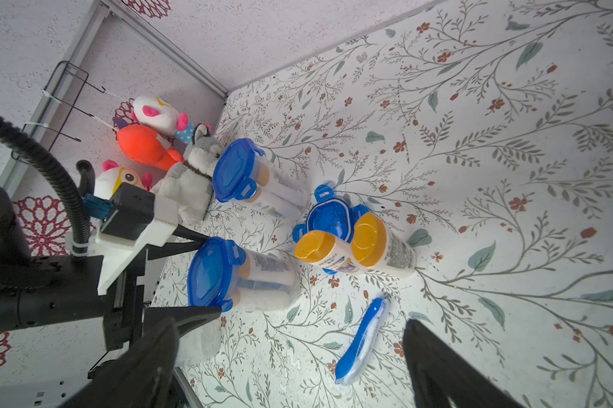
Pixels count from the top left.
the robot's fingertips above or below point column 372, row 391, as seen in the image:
above
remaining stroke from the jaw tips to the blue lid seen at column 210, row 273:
0.15 meters
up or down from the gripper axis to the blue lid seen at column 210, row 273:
down
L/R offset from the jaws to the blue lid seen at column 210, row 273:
left 0.10 meters
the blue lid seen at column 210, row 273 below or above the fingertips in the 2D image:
above
